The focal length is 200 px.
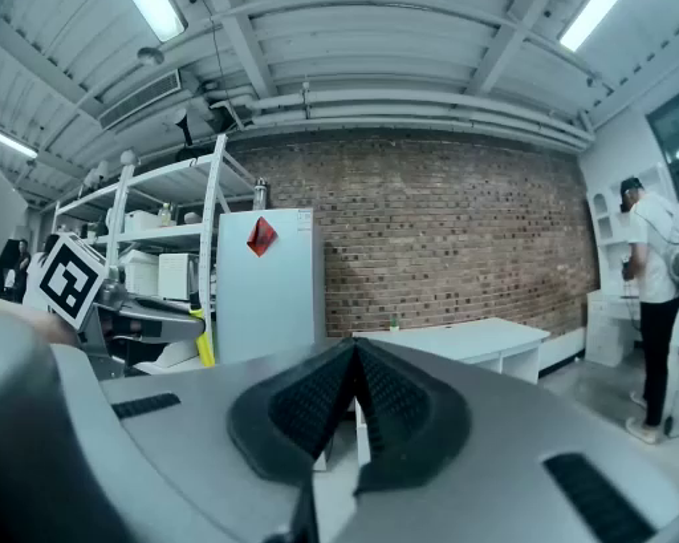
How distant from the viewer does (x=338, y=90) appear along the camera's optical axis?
3.611 feet

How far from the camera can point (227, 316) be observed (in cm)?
93.8

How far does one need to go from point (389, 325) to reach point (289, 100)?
1.854m

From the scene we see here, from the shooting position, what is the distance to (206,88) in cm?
114.8

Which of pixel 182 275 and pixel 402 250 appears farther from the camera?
pixel 402 250

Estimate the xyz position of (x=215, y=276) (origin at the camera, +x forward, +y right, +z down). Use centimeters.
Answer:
(110.5, -73.6, 4.6)

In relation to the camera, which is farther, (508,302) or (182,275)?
(508,302)

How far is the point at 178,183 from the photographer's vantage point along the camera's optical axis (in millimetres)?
1126

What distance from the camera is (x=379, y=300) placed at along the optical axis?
1485 mm

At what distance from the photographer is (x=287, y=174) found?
155.9cm

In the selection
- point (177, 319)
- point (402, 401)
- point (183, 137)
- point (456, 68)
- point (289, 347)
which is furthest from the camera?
point (183, 137)

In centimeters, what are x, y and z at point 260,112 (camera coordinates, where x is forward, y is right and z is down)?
(132.2, -69.6, -131.1)

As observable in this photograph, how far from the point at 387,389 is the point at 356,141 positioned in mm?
1867

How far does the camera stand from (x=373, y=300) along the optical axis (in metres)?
1.489

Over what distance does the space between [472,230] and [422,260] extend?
0.530 metres

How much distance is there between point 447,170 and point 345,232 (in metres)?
1.061

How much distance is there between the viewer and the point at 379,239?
149.2cm

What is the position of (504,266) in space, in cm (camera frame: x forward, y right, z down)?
(140.4, 140.7, -0.7)

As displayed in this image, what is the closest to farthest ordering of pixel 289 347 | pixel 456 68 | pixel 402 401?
pixel 402 401, pixel 289 347, pixel 456 68

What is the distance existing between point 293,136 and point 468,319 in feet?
7.213

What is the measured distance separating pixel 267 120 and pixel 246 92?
0.313 metres

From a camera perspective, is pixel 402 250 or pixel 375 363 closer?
pixel 375 363

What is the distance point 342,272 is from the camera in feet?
4.952
